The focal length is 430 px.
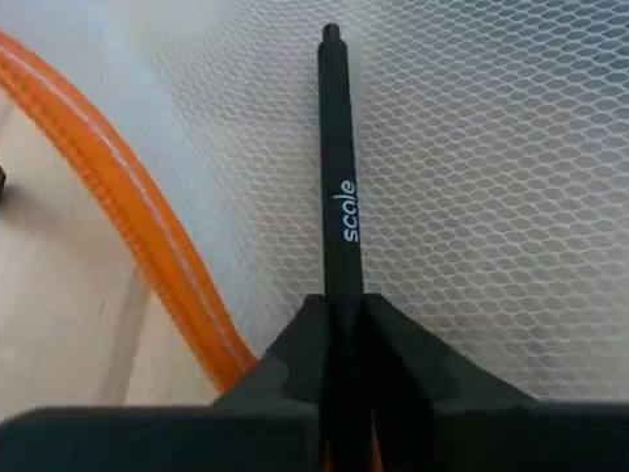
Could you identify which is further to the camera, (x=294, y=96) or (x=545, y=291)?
(x=294, y=96)

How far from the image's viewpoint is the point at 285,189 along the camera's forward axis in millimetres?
119

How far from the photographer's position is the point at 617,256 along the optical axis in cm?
10.7

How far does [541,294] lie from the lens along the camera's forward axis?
0.345 feet

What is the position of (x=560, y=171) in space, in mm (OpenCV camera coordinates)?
(67, -18, 117)

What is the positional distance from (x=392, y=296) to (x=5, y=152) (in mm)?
119

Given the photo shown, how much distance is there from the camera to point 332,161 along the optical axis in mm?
114

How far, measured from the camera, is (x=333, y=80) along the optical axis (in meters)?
0.126

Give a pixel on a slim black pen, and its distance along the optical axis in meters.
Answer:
(337, 184), 0.112 meters

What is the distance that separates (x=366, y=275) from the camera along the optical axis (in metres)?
0.109

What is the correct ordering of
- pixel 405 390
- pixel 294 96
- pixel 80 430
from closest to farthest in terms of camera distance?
pixel 80 430, pixel 405 390, pixel 294 96

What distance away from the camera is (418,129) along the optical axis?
127 mm

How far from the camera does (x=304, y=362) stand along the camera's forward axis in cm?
6.9

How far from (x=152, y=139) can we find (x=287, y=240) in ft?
0.172

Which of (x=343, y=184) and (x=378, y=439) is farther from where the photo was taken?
(x=343, y=184)

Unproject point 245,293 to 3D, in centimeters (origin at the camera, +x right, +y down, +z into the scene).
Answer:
(-1.8, 1.4, 10.7)

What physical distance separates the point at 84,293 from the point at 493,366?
10.2 cm

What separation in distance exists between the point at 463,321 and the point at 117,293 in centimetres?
8.7
